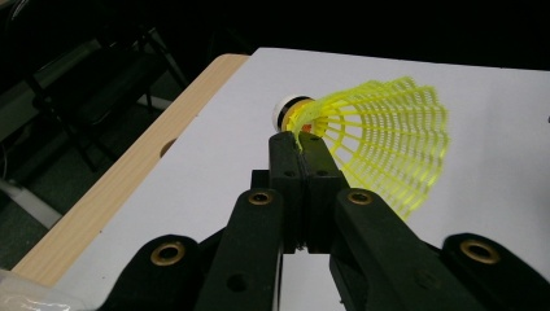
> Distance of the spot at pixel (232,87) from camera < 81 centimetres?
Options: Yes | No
Yes
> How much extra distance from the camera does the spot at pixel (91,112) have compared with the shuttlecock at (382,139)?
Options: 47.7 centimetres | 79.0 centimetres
79.0 centimetres
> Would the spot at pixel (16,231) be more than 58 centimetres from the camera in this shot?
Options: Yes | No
Yes
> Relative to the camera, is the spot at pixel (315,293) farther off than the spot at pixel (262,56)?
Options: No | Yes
No
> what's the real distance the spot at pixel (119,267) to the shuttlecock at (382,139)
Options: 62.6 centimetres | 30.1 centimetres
30.1 centimetres
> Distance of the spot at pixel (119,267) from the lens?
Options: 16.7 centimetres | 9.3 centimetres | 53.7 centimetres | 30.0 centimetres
30.0 centimetres
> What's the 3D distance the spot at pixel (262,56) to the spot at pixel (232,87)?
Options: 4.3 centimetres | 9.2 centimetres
9.2 centimetres
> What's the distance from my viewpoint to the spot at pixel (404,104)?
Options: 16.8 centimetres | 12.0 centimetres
12.0 centimetres
